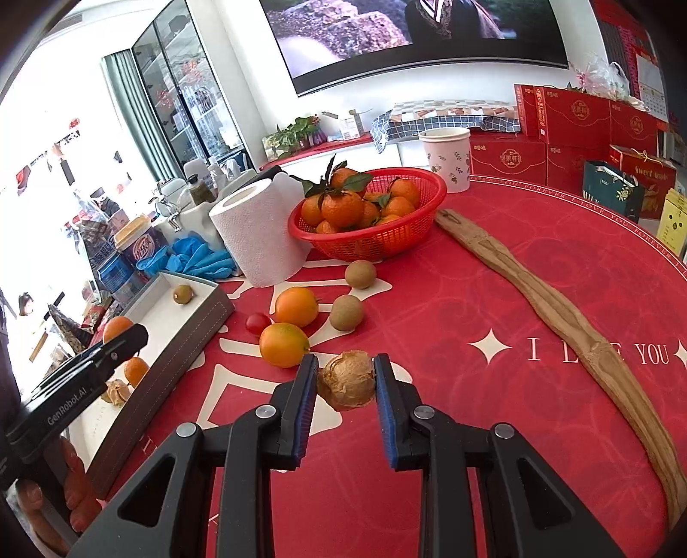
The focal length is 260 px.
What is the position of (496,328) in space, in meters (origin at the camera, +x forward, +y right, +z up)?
(0.162, 0.104, -0.024)

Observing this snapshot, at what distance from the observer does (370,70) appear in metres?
1.23

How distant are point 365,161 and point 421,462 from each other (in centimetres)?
169.4

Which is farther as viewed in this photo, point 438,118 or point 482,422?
point 438,118

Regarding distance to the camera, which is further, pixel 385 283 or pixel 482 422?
pixel 385 283

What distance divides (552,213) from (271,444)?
1.122 ft

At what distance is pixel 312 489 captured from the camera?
0.12 m

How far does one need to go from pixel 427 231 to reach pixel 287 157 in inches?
72.46

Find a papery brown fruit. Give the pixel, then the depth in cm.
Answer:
[346, 380], 10.0 cm

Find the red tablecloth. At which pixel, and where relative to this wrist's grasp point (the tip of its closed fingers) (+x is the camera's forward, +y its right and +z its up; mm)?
(565, 261), offset (50, 199, 66)

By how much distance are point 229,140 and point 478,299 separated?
221.9cm

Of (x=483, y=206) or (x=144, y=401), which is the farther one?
(x=483, y=206)

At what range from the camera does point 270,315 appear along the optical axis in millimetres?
246

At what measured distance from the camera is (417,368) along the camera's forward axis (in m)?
0.16

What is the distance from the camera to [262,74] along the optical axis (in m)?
1.43

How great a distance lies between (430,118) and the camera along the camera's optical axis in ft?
3.71

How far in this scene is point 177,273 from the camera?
12.12 inches

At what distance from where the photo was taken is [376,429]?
0.459ft

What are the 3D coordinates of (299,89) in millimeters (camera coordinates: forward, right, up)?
(1419, -323, 1419)
